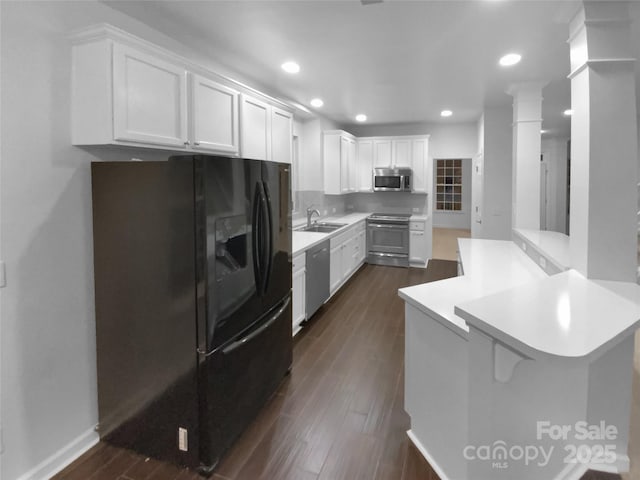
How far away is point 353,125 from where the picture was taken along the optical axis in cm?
706

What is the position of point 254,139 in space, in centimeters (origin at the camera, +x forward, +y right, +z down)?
(319, -58, -89)

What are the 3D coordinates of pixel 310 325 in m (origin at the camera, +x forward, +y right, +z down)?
(3.92, -0.10, 0.93)

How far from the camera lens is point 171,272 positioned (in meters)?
1.85

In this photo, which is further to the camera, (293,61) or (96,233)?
(293,61)

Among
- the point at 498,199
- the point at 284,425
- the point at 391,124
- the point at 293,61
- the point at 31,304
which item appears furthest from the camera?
the point at 391,124

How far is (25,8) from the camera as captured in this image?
175 centimetres

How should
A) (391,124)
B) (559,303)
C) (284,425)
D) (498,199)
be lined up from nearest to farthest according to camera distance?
(559,303) → (284,425) → (498,199) → (391,124)

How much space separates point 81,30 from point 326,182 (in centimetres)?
412

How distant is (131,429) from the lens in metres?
2.05

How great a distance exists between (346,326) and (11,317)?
2842 millimetres

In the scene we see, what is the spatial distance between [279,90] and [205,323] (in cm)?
329

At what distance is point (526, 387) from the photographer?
5.18ft

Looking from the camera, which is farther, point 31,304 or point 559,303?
point 31,304

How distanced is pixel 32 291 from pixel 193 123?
1351mm

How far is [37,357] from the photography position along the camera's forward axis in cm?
186

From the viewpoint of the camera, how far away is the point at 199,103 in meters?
2.47

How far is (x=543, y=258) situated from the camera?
109 inches

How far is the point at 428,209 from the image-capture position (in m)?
6.85

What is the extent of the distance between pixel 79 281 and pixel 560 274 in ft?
9.04

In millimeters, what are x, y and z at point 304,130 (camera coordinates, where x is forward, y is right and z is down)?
(5605, -242, -1708)

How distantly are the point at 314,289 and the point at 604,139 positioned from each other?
2.75 m

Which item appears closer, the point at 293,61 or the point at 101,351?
the point at 101,351
